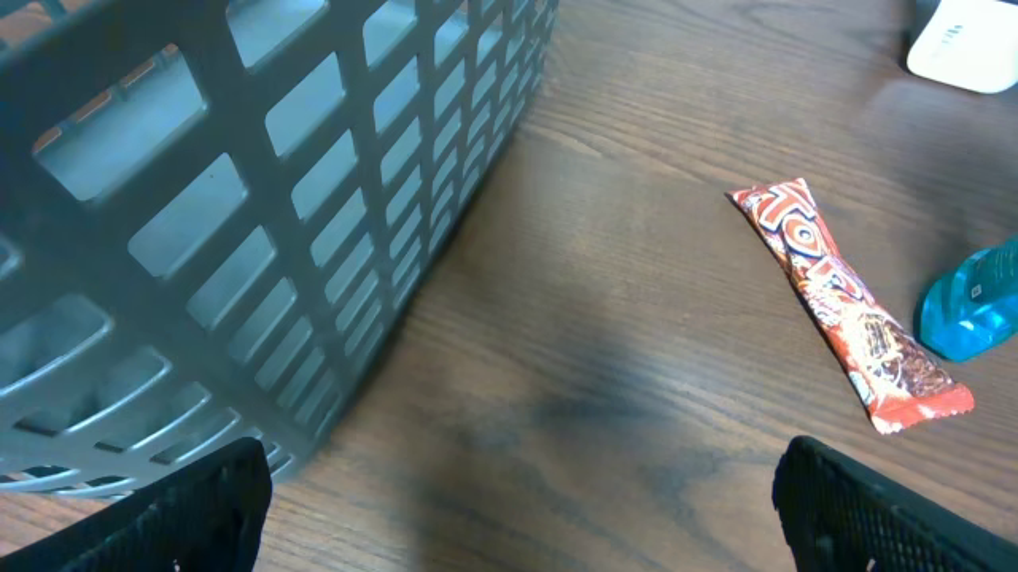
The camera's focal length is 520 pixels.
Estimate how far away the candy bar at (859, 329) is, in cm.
29.6
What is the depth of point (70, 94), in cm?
7.4
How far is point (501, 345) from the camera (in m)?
0.292
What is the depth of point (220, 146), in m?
0.106
